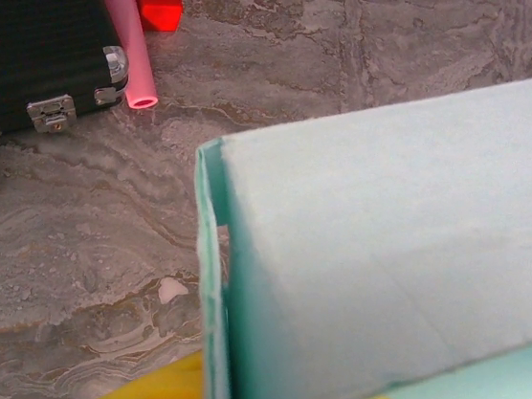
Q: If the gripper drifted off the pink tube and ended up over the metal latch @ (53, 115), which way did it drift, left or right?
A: left
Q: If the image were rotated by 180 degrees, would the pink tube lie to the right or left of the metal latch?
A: left
